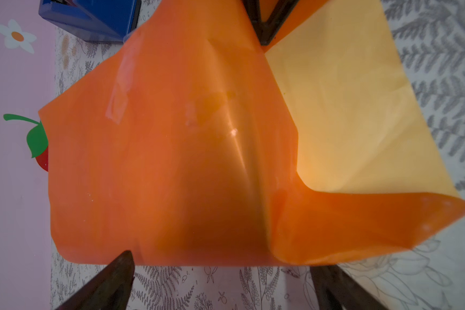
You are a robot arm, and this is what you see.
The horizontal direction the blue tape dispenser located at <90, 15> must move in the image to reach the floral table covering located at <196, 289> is right.
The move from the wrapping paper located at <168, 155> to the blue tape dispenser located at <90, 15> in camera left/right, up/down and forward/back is 0.13 m left, 0.16 m up and 0.12 m forward.
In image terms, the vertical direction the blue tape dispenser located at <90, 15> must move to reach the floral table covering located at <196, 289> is down.
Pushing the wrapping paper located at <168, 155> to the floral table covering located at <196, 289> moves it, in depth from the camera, farther
